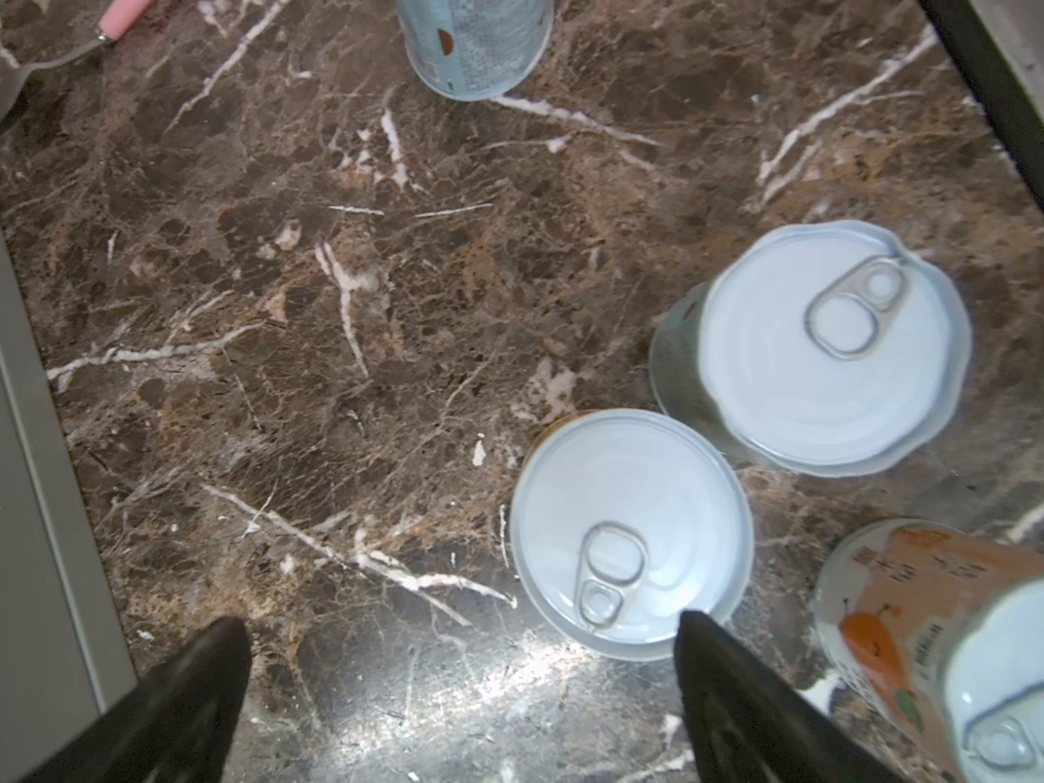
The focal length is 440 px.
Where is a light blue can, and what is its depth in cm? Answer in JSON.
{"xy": [475, 41], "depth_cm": 18.8}
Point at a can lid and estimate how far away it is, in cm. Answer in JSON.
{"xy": [628, 532], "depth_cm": 14.3}
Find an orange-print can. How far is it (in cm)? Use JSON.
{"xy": [946, 630], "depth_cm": 13.3}
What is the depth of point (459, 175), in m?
0.221
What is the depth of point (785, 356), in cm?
13.9
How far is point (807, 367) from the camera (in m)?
0.138
